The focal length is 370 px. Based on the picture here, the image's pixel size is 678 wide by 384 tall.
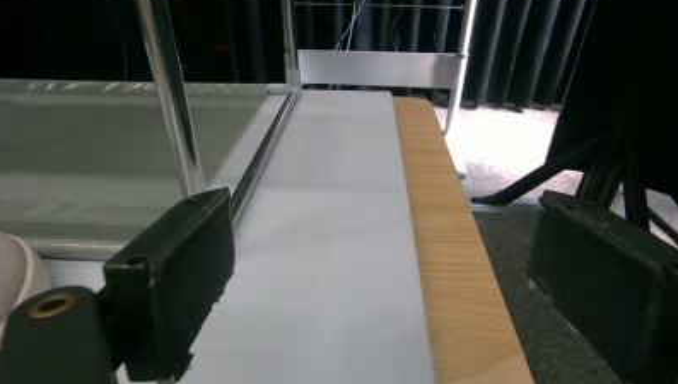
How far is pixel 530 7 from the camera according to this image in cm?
194.9

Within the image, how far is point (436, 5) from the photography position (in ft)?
6.603

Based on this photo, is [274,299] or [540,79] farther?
[540,79]

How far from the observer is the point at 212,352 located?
0.145 metres

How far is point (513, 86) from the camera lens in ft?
7.117

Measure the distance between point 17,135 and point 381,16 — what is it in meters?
2.136

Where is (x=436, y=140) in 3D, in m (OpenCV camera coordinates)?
(0.088, -0.046, 0.334)

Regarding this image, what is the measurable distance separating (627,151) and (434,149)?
0.816 metres

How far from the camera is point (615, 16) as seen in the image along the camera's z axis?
2.611 feet

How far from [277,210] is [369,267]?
0.233ft

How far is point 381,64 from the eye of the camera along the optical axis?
1.714 metres

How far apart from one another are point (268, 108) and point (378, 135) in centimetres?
11.9

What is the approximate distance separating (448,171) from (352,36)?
215.7cm

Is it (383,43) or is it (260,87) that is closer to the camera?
(260,87)

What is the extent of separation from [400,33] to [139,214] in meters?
2.219

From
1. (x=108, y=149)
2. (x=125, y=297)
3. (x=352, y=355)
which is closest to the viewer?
(x=125, y=297)

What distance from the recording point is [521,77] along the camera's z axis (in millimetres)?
2126

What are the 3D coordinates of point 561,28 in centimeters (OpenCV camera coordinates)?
(122.8, -90.6, 201.9)

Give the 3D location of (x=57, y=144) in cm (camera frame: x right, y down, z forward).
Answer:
(-22.6, -3.8, 29.9)

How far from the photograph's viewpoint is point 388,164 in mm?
278

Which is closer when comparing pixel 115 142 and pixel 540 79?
pixel 115 142

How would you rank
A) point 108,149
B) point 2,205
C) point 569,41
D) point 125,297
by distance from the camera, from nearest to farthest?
point 125,297, point 2,205, point 108,149, point 569,41

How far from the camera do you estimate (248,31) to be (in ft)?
6.241
